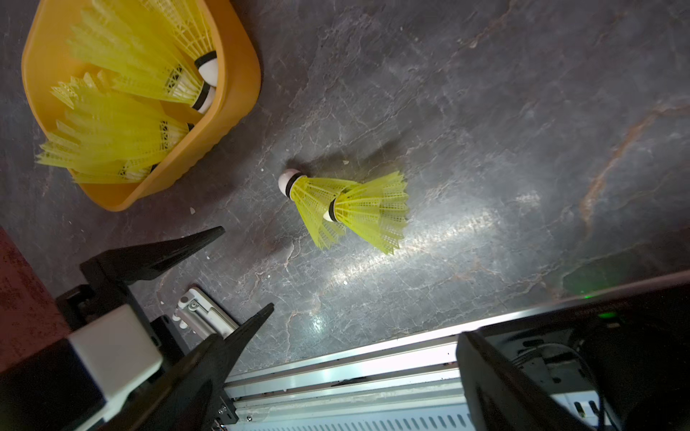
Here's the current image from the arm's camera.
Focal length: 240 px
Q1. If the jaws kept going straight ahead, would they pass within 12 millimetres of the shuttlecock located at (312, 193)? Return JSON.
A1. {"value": false}

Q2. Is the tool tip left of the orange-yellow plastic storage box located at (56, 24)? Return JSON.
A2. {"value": false}

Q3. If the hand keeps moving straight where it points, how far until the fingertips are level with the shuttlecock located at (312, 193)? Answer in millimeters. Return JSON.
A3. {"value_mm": 137}

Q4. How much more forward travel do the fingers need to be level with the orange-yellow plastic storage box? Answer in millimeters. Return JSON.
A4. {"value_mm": 204}

